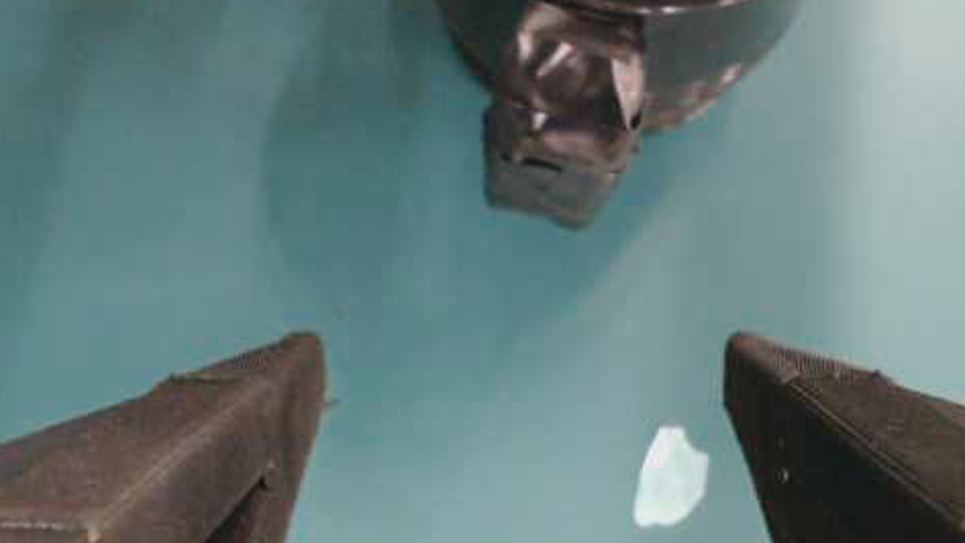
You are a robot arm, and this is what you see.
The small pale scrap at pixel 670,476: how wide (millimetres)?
about 12 mm
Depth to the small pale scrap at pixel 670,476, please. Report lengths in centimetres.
about 23.7 cm
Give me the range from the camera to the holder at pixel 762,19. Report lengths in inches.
about 7.9 in
